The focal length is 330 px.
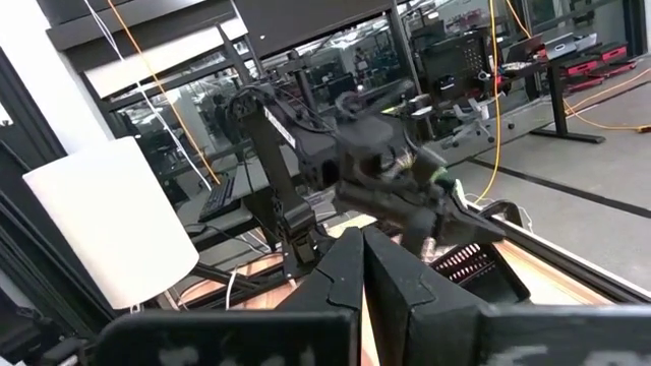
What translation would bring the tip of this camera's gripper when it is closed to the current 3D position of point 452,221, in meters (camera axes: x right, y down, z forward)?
(0.132, 0.026, 0.281)

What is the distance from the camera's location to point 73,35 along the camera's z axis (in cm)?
292.3

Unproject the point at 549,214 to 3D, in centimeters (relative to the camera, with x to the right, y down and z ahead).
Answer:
(143.7, 20.1, 215.9)

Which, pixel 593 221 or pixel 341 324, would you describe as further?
pixel 593 221

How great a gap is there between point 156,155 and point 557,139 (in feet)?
13.363

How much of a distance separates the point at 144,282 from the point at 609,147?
134.80 inches

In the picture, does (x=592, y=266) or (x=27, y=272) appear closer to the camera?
(x=592, y=266)

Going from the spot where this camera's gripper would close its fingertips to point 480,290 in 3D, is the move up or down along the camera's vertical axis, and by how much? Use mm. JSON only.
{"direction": "down", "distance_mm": 135}

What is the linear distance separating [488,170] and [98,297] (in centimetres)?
355.0

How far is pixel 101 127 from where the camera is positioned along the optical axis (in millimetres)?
3177

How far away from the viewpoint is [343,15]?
3.369 metres

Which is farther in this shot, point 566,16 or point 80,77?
point 566,16

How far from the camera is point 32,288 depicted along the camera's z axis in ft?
7.398

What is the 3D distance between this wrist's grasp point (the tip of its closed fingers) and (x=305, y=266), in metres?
0.672

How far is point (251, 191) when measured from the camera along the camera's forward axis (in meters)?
1.134

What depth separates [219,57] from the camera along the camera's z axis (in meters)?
3.308

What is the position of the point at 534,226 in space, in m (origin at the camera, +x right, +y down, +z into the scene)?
(1.301, 0.274, 2.103)

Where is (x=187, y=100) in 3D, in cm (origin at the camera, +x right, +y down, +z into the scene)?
(-148.0, -85.6, 335.5)

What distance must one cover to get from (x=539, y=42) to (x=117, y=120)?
400.0cm

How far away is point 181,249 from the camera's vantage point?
56.7 cm

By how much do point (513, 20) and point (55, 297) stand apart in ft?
16.396

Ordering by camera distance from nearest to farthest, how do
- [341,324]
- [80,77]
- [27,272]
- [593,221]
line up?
[341,324] → [593,221] → [27,272] → [80,77]

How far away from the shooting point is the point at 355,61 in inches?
138.56

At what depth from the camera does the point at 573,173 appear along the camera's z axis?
2.535 m

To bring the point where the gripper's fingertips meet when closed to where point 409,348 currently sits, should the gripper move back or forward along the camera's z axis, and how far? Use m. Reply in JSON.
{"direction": "back", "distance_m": 0.049}

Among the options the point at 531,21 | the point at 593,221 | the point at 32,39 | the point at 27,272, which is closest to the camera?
the point at 593,221

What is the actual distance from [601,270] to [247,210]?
0.997 metres
